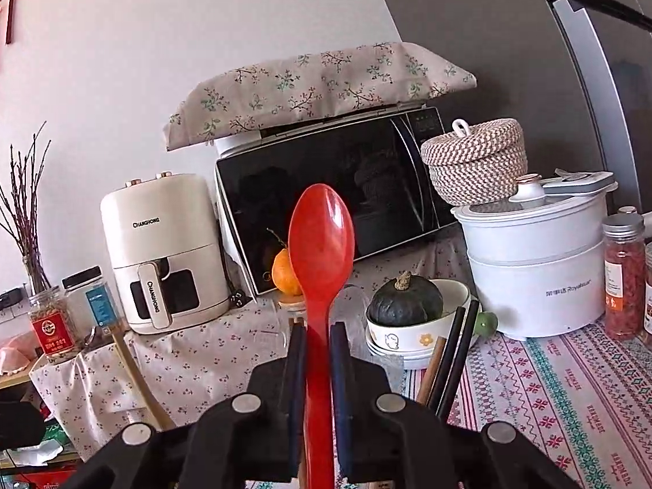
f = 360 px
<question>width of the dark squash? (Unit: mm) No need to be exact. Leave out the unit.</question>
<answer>96</answer>
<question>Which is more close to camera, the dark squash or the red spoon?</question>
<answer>red spoon</answer>
